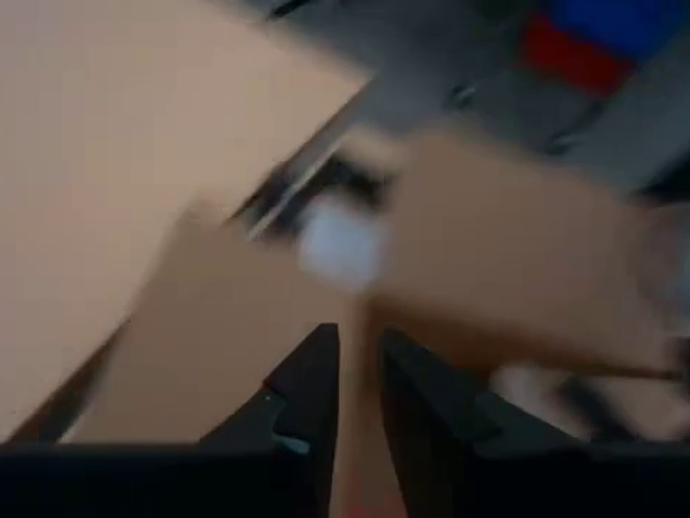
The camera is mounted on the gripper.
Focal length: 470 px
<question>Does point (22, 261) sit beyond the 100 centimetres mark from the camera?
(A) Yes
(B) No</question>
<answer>B</answer>
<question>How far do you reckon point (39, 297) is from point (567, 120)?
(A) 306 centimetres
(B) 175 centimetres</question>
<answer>A</answer>
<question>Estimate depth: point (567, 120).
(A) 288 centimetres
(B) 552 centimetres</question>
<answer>A</answer>
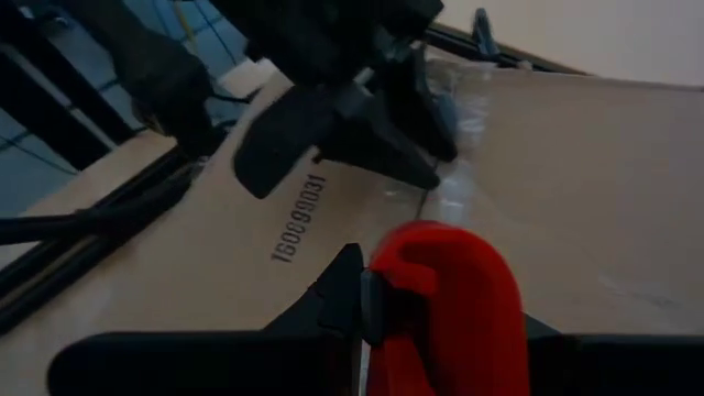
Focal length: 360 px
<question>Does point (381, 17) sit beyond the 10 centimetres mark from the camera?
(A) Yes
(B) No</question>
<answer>A</answer>
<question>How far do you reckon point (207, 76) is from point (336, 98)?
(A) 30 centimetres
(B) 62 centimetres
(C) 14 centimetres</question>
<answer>A</answer>
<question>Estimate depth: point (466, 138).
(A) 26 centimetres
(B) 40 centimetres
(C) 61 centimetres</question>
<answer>A</answer>
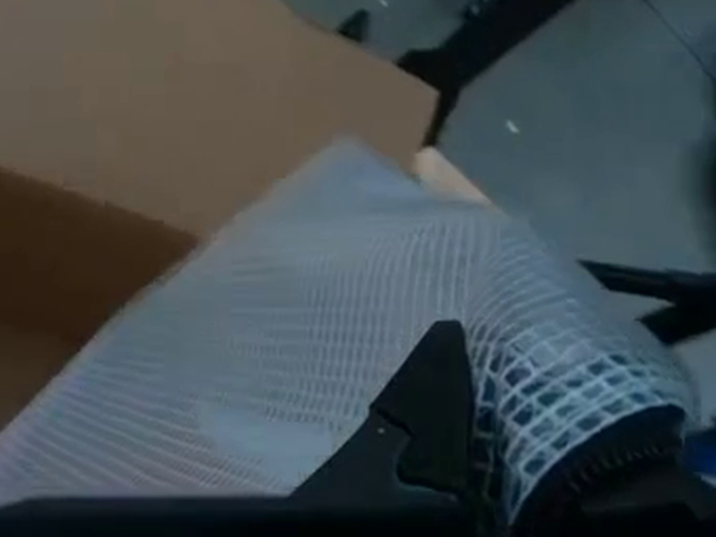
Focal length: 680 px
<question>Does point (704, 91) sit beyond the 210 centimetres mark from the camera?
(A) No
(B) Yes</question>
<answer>B</answer>
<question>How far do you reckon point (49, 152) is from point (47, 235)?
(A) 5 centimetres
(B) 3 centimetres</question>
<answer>A</answer>
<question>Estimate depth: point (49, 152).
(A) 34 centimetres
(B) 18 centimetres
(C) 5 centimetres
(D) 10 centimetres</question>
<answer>A</answer>
